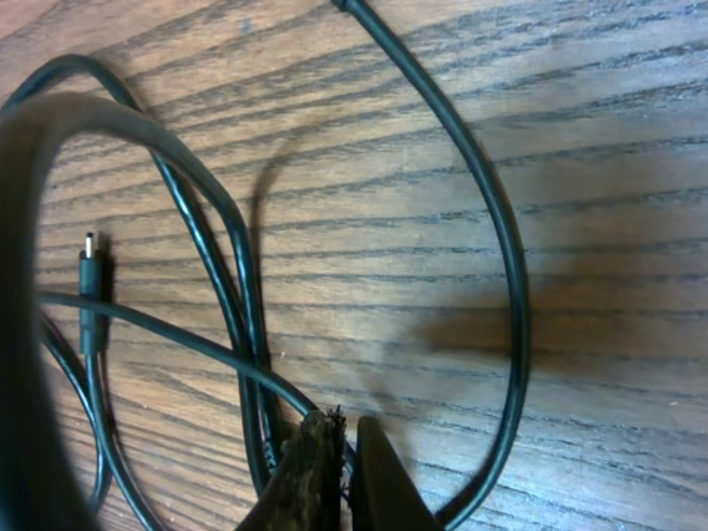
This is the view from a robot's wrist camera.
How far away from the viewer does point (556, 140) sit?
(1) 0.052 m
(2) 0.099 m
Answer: (2) 0.099 m
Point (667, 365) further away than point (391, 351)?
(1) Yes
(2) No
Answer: (2) No
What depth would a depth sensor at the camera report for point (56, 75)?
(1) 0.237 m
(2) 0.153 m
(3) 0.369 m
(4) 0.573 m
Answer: (2) 0.153 m
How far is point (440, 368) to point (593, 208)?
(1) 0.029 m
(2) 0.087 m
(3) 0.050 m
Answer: (3) 0.050 m
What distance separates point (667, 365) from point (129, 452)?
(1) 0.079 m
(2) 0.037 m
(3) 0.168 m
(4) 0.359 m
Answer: (3) 0.168 m
